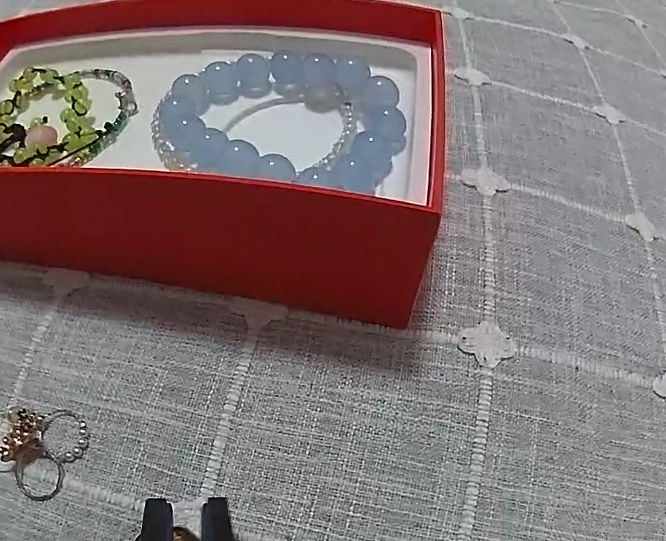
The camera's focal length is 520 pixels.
Pick the farther one: the point at x=529, y=13 or the point at x=95, y=305.
(a) the point at x=529, y=13
(b) the point at x=95, y=305
a
How far off is the point at x=532, y=138 from whoever took this picture?
(a) 136.6 cm
(b) 72.8 cm
(c) 38.8 cm
(d) 20.7 cm
d
How far is the point at x=532, y=138 from the point at x=529, y=13?
(a) 13.2 cm
(b) 57.6 cm
(c) 27.6 cm
a
Please compute the straight-line distance between the point at x=528, y=356 and the point at x=101, y=258.
(a) 23.7 cm
(b) 13.9 cm
(c) 40.5 cm
(d) 69.2 cm
b
Distance of the point at x=95, y=305 relative to the point at x=198, y=463?
(a) 2.9 cm
(b) 1.9 cm
(c) 4.4 cm
(d) 6.7 cm
d
